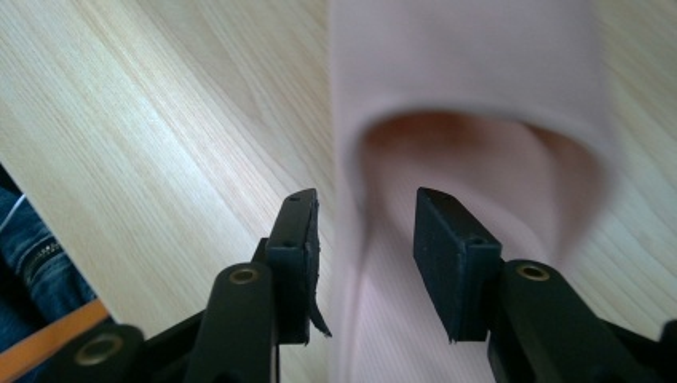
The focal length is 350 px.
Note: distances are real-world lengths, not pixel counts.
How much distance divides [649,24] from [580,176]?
7.5 centimetres

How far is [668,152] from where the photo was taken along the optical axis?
0.15 meters

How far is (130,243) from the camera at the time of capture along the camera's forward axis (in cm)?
17.5

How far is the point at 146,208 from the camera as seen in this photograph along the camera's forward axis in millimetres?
175

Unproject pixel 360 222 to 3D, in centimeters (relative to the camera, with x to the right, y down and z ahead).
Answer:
(1.1, 1.5, 16.6)

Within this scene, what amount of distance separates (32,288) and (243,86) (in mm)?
170

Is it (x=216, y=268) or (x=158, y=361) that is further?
(x=216, y=268)

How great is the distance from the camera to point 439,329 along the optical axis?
16.0 centimetres

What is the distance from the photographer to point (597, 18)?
0.16m

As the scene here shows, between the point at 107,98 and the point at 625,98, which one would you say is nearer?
the point at 625,98

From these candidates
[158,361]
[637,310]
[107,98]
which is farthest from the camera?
[107,98]

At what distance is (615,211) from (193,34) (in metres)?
0.22

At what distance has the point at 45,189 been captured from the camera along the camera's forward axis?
0.18m

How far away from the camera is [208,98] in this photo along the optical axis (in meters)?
0.17

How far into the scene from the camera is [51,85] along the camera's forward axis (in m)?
0.18

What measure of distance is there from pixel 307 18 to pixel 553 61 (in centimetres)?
11.8

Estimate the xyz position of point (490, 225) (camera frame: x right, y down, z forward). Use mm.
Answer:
(71, 16, 162)
